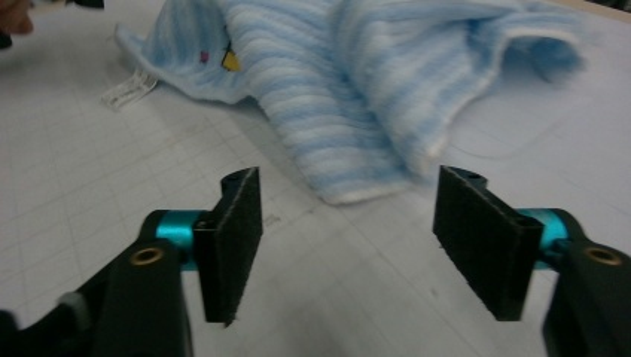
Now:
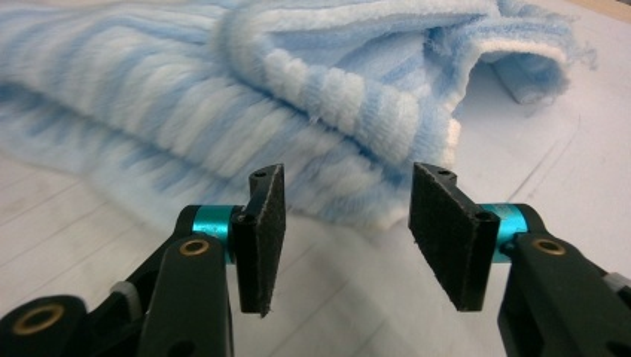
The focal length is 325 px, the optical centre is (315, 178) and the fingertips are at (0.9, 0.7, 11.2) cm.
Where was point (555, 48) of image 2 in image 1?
[569, 33]
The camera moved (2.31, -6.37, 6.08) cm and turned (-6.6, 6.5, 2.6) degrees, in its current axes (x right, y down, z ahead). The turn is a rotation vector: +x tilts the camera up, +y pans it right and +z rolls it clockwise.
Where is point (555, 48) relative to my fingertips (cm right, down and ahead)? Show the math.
Same point in image 1: (569, 33)
Lens distortion: small
Corrected for the turn = (569, 33) rotated by (6.6, -6.5, -2.6) degrees = (520, -11)
Disparity in y = -11 - 48 = -59 px
Pixels from centre = -11 - 178 = -189 px
Depth = (focal length * move down - pixels from centre * move ahead) / disparity = (325 * (-6.37) - (-189) * 6.08) / (-59) = (-2070.25 - (-1149.12)) / (-59) = -921.13 / (-59) = 15.6 cm
Right of the camera: about 11.7 cm
Down from the camera: about -6.3 cm
Offset = (right, down, depth) - fingertips = (11.7, -6.3, 15.6) - (0.9, 0.7, 11.2) = (10.8, -7.0, 4.4) cm
Between the fingers? no
